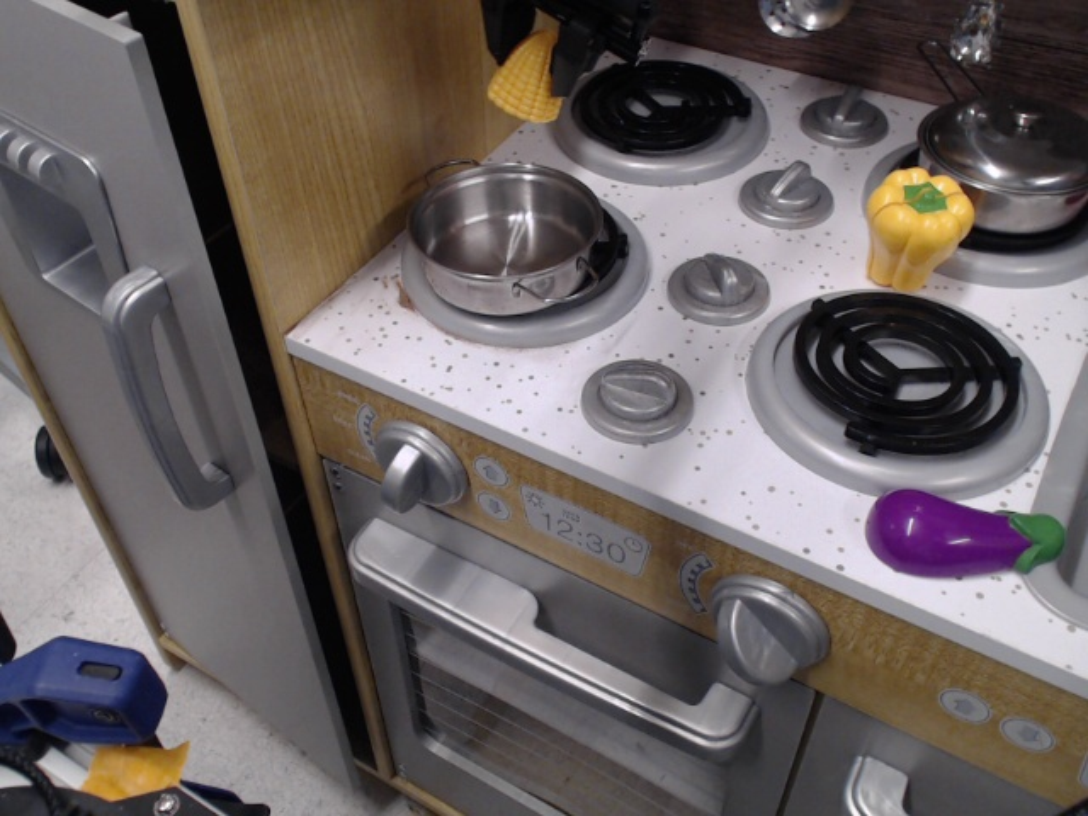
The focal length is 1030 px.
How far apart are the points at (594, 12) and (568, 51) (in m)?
0.022
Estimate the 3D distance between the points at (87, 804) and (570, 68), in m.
0.355
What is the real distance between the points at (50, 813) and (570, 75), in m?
0.362
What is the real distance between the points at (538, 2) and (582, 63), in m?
0.034
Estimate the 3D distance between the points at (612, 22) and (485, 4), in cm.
6.2
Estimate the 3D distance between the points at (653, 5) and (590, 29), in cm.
2.9
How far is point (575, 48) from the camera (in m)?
0.462
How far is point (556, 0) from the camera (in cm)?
46.0
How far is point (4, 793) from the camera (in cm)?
27.5
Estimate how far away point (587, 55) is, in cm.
46.2
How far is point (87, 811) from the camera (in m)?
0.271
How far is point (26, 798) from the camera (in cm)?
27.4
